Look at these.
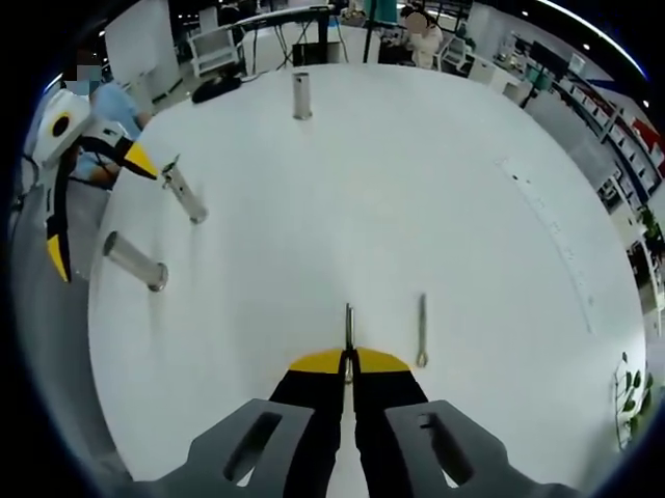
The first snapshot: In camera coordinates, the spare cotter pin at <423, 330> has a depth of 0.139 m.
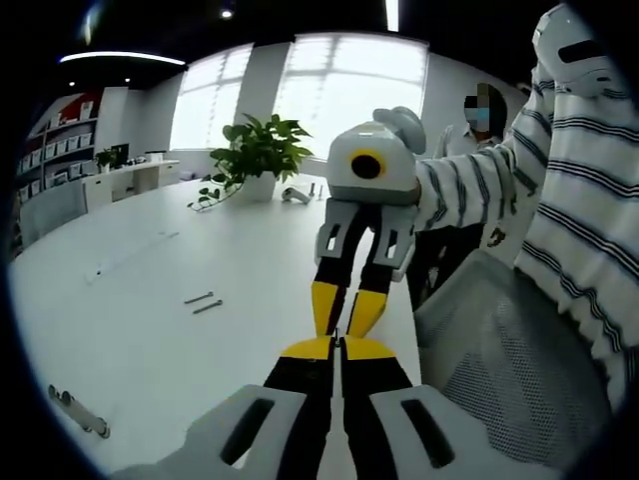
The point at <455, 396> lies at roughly 0.178 m from the camera.
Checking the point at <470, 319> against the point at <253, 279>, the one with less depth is the point at <470, 319>.
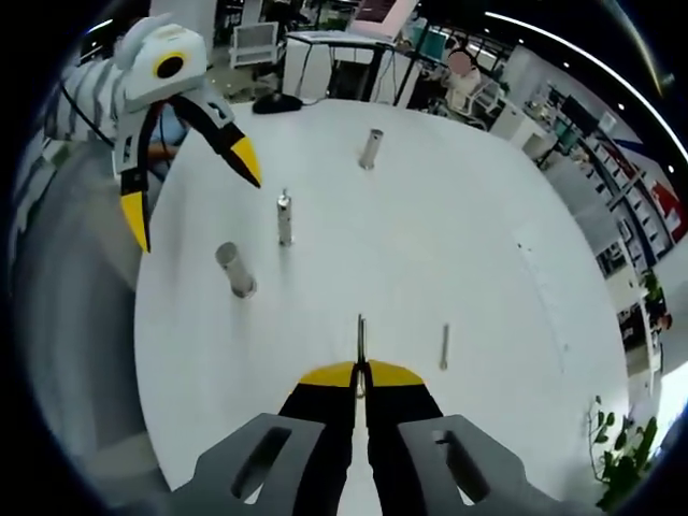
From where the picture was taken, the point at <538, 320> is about 0.270 m away.
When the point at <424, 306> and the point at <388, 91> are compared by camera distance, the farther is the point at <388, 91>.
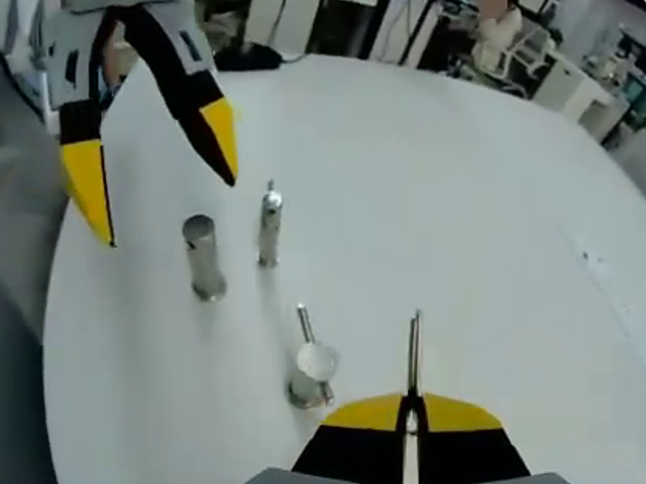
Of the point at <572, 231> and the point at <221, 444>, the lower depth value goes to the point at <221, 444>.
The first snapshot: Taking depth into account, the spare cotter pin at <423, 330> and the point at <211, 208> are 0.205 m apart.
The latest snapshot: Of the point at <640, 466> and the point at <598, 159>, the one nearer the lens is the point at <640, 466>.
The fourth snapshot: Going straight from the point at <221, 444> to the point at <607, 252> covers 0.529 m.
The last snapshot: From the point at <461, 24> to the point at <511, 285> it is 2.329 m.
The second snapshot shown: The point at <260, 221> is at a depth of 0.612 m.
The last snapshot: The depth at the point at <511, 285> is 0.277 m.
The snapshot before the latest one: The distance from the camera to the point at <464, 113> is 1.780 m.
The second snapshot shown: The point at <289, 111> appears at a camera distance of 2.206 m.
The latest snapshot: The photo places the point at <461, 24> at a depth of 1.813 m.
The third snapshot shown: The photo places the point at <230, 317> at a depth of 0.188 m.
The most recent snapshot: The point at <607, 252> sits 0.354 m from the camera.
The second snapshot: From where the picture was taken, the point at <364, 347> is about 0.094 m away.
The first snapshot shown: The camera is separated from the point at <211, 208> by 0.175 m.
